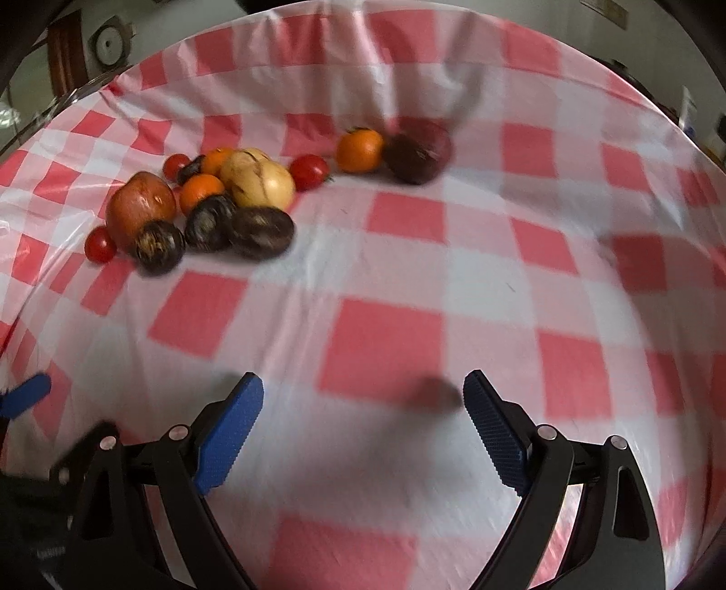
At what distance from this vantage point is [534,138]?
0.635ft

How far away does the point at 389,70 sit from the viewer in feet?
0.60

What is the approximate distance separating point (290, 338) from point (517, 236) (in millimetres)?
179

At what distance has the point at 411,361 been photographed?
130 millimetres

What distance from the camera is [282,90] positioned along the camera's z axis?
21.3 cm

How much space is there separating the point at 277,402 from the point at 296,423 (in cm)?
1.3

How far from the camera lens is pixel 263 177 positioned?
16.3 cm

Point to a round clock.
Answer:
(109, 46)

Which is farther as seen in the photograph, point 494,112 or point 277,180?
point 494,112

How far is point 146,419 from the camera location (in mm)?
103

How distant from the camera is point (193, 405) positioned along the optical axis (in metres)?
0.11

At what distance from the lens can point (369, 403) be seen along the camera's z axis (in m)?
0.12

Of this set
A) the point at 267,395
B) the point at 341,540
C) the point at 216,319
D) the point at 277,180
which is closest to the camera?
the point at 341,540

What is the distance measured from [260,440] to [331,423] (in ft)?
0.11

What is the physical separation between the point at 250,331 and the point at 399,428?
0.09 m

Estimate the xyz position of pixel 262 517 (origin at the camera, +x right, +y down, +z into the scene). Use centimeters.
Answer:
(-4.2, 8.9, 8.4)

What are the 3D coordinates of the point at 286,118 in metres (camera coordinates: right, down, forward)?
(-0.083, -0.195, 0.243)

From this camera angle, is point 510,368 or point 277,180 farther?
point 277,180

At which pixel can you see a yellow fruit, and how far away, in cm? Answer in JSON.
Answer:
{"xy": [259, 181], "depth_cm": 16.3}

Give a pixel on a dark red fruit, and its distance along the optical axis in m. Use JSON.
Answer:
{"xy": [419, 152], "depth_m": 0.191}
